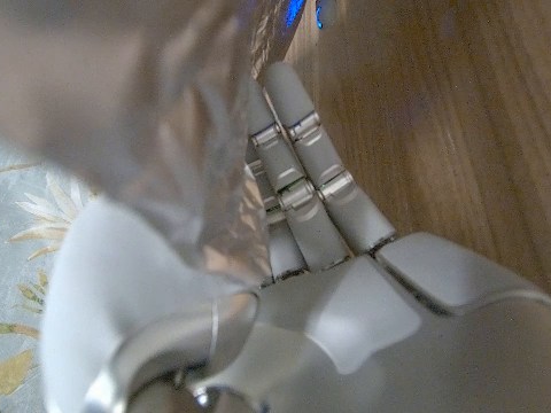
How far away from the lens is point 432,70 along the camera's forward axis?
0.20 m

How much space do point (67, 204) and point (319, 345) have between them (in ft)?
1.51

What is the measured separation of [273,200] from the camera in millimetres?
107

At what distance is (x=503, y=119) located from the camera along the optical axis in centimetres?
15.8

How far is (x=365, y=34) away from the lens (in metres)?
0.27

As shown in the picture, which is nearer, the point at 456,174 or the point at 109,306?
the point at 109,306

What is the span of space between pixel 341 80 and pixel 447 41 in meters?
0.10

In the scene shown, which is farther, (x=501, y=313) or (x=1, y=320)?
(x=1, y=320)

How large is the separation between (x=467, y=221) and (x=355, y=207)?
0.11 meters

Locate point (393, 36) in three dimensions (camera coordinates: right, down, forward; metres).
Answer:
(0.105, -0.141, 0.240)

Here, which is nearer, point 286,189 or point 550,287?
point 286,189

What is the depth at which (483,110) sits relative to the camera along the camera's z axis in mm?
167

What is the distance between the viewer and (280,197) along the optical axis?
103 mm

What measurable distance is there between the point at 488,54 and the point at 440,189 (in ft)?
0.27

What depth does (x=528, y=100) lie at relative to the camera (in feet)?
0.50

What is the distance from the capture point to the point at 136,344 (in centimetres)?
4.1

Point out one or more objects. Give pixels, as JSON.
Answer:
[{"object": "foil", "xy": [162, 125]}]

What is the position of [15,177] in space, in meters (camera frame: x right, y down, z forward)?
(-0.372, -0.038, 0.344)
